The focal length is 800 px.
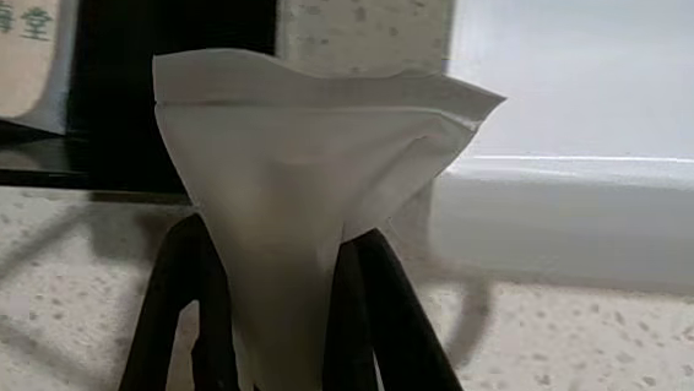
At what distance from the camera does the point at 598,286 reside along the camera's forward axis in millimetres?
263

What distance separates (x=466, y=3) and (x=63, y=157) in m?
0.123

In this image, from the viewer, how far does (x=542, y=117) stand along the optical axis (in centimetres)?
25.4

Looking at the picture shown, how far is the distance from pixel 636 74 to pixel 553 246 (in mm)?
55

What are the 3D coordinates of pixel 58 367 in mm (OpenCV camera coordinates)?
(-102, 60, 266)

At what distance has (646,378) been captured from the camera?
0.880ft

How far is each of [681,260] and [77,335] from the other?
196 mm

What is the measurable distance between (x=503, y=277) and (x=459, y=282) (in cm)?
1.4

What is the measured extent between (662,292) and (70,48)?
0.193 m

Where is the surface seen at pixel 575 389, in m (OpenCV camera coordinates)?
(0.072, 0.063, 0.269)

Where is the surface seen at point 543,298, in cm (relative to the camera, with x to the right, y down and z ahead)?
(6.0, 3.3, 26.2)

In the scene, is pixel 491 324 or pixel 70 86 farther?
pixel 491 324

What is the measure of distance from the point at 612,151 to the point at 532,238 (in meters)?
0.034

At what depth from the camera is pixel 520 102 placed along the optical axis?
25.2 centimetres

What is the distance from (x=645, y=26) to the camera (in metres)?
0.248

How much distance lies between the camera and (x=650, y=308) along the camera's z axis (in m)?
0.264

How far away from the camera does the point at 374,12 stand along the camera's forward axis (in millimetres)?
244

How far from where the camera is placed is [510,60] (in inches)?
9.81

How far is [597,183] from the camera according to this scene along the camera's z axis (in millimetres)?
260

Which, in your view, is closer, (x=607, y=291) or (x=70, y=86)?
(x=70, y=86)

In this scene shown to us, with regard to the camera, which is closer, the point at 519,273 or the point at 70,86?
the point at 70,86
